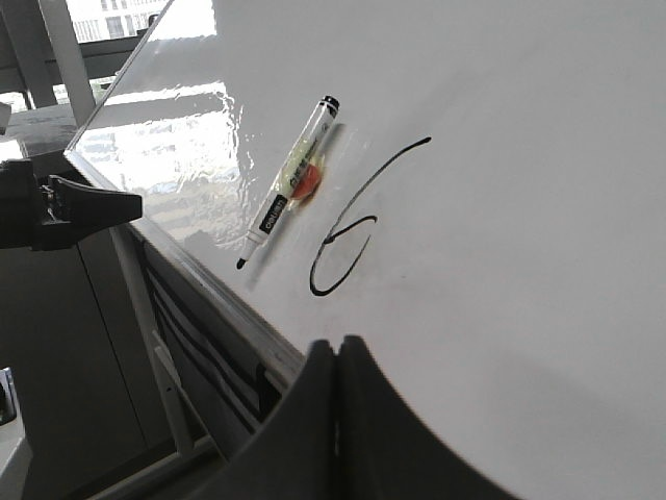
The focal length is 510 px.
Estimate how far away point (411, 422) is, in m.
0.078
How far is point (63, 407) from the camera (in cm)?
111.1
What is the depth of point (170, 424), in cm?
126.6
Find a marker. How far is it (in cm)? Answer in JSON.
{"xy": [323, 117], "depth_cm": 36.3}
